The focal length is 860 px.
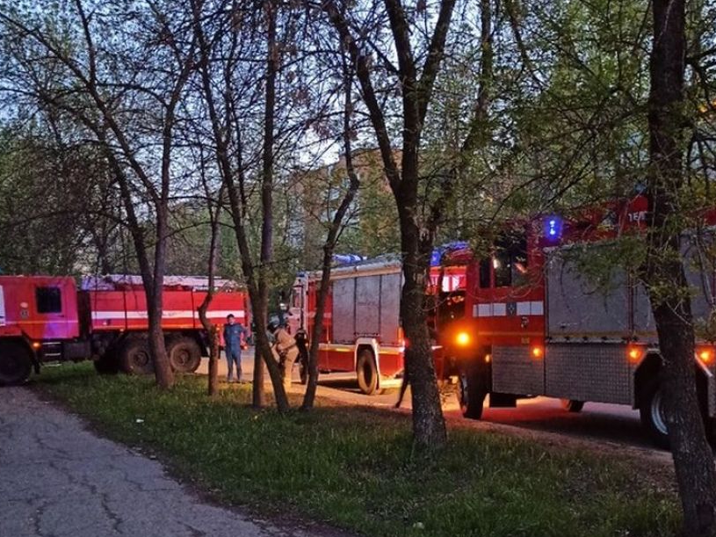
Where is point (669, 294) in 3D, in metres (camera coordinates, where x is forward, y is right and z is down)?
(5.72, 2.08, 0.18)

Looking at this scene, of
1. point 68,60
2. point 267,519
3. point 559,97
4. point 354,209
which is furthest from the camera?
point 68,60

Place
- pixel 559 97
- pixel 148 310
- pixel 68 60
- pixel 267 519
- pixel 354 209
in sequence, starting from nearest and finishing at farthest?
pixel 559 97
pixel 267 519
pixel 354 209
pixel 68 60
pixel 148 310

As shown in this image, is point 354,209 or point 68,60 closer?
point 354,209

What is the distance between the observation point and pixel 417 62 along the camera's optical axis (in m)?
9.14

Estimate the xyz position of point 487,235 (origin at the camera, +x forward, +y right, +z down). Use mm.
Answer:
(7219, 1086, -281)

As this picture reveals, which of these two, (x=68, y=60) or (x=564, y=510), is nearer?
(x=564, y=510)

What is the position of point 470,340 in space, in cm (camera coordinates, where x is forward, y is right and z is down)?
(1482, 194, 124)

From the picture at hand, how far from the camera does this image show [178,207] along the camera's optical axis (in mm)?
18635

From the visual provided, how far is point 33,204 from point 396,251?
10108 millimetres

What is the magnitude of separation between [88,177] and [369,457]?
994cm

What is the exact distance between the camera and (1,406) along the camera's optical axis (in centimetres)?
1736

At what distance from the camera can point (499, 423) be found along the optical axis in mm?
13930

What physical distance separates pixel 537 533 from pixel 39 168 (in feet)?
45.0

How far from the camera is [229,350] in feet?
77.3

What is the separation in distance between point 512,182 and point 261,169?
240 inches

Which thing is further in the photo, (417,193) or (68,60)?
(68,60)

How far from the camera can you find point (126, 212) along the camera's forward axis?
61.5 feet

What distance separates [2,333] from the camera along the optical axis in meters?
23.0

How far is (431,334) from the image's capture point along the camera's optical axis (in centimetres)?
1621

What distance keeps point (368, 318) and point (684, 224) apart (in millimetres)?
14519

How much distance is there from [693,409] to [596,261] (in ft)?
4.64

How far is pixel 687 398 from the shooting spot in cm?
622
